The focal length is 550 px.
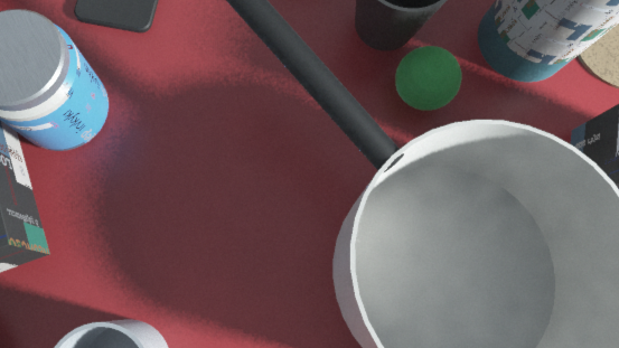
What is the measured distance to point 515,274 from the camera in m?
0.488

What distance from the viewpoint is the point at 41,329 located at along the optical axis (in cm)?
44.5

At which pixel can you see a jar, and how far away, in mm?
(34,80), 378 mm

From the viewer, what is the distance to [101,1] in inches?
20.10

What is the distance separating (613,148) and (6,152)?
49.3 cm

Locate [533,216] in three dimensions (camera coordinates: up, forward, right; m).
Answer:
(-0.037, 0.500, 0.195)

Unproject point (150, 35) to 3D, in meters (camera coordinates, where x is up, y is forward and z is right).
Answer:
(0.134, 0.516, -0.154)

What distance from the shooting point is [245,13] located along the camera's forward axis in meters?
0.379

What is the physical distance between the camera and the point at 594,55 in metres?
0.544

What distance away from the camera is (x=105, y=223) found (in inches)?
18.51

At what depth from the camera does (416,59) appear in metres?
0.476

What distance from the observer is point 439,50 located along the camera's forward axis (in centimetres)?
47.9
